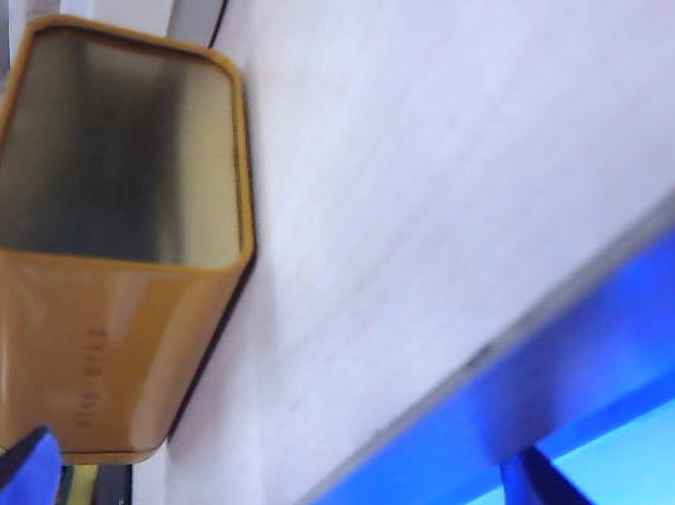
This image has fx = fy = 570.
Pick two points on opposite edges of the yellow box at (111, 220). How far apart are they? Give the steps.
Physical size ≈ 13.4 cm
Opposite edges: (60, 441), (155, 37)
Size in pixels = √((155 − 60)² + (441 − 37)²) = 415 px
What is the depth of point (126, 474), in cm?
33.9
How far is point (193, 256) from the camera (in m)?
0.131
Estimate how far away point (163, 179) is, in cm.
14.1
